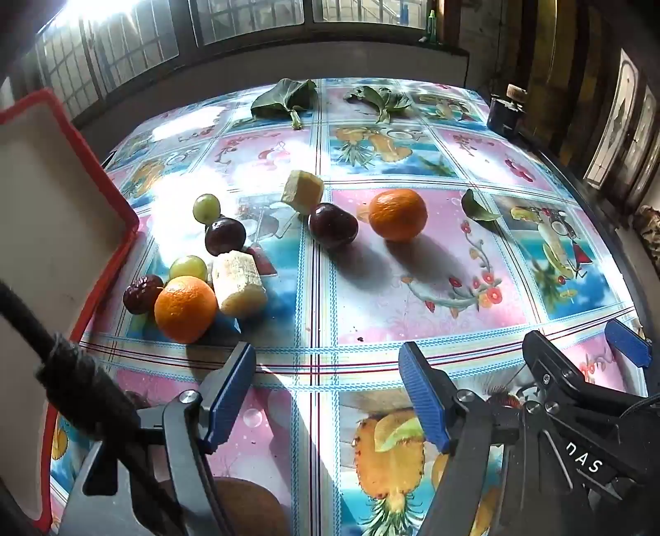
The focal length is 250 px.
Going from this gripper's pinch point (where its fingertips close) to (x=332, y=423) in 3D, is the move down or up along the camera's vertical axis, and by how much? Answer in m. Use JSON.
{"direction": "down", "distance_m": 0.033}

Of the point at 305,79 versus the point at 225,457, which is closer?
the point at 225,457

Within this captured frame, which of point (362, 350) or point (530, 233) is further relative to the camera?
point (530, 233)

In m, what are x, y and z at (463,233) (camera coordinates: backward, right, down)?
(-0.166, 0.100, -0.034)

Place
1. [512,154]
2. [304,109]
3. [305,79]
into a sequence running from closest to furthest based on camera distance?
1. [512,154]
2. [304,109]
3. [305,79]

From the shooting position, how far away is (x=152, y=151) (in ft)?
1.012

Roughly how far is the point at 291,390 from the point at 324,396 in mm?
16

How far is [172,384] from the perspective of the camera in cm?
11.6

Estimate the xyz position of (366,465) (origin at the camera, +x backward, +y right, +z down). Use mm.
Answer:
(-92, 18, 85)

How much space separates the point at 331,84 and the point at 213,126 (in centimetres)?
22.2

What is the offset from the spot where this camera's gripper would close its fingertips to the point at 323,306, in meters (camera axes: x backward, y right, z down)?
(-0.010, -0.002, -0.019)

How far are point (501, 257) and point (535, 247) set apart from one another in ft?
0.152

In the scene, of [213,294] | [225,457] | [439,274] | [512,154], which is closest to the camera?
[225,457]

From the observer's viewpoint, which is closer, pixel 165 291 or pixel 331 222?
pixel 165 291

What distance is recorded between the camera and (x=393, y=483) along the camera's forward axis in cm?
8.6

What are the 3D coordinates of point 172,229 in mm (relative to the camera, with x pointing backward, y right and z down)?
(-187, -133, -42)

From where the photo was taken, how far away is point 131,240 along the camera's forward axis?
0.181 m

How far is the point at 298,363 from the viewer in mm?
123

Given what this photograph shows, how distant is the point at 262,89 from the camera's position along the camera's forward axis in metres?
0.381

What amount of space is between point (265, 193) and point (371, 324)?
0.458ft

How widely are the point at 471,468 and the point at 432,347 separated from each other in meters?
0.083

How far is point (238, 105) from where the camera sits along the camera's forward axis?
35.6 centimetres

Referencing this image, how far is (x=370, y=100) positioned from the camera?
308 millimetres

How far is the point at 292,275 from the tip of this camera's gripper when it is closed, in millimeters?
48

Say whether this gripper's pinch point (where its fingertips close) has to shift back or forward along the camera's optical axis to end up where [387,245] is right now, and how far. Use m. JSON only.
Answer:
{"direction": "forward", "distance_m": 0.032}

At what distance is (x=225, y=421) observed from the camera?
0.072 metres

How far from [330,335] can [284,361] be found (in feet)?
0.090
